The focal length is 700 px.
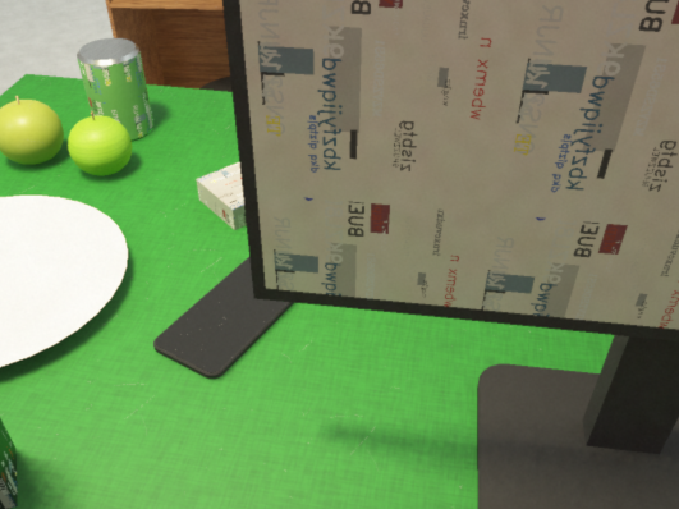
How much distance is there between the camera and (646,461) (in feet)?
1.720

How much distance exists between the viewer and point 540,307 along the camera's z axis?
44.1 centimetres

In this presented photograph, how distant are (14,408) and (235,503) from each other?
8.31 inches

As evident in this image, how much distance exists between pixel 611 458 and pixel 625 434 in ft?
0.074

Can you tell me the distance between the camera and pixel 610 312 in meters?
0.436

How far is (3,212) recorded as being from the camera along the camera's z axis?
0.766 meters

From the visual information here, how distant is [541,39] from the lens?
13.29 inches

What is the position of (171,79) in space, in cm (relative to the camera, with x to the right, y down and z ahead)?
(-41.9, -43.5, 177.9)

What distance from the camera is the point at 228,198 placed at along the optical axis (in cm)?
76.1

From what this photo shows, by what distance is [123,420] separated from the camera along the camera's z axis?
56.6 centimetres

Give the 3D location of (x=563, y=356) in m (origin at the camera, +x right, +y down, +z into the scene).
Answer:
(0.200, 0.091, 0.622)

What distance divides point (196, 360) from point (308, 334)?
0.343 feet

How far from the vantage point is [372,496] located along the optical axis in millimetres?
511
